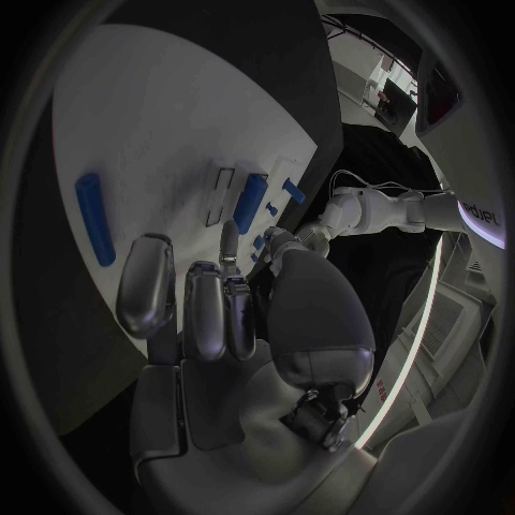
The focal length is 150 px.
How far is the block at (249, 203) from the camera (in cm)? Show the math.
Physical size ≈ 2.2 cm
Opposite edges: (239, 198), (258, 207)
Size in pixels = √((258 - 239)² + (207 - 198)²) = 21 px
Depth = focal length · physical size / size in pixels = 150 · 2.2 / 21 = 15.7 cm
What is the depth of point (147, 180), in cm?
7.8
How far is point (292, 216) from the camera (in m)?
0.51
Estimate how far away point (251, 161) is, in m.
0.15
